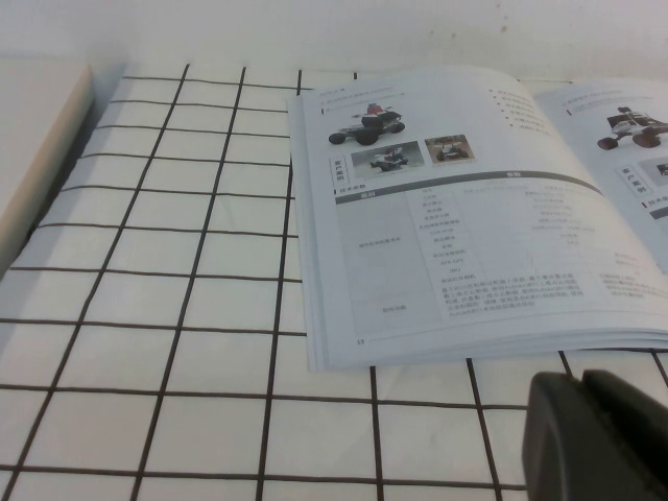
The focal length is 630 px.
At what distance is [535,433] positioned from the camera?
0.11 metres

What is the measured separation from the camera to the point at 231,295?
1.154 feet

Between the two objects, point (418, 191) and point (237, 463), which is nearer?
point (237, 463)

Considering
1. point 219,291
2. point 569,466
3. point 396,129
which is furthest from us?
point 396,129

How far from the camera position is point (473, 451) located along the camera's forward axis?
0.29 metres

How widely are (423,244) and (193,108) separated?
24.4cm

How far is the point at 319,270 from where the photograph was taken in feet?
1.20

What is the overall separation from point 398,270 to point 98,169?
222 millimetres

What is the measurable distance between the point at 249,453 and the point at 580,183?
276mm

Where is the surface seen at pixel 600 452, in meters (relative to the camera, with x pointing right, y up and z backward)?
(0.035, -0.025, -0.083)

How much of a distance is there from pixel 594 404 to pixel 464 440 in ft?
0.68

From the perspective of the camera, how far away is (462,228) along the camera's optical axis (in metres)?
0.37

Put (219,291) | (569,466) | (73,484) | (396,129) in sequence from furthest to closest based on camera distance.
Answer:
(396,129), (219,291), (73,484), (569,466)

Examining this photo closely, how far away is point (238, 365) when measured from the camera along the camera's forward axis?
315 mm

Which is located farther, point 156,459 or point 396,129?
point 396,129

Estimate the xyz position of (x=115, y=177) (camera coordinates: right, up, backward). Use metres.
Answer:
(-0.145, 0.055, -0.427)

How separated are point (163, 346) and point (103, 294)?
51 mm

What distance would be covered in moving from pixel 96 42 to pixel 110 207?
0.22 m

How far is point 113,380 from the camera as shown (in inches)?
11.93

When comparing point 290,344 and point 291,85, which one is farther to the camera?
point 291,85

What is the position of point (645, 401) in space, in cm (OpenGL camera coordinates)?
(4.8, -2.2, -9.8)

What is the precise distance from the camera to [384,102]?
495 millimetres

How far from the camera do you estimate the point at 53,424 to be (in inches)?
11.13
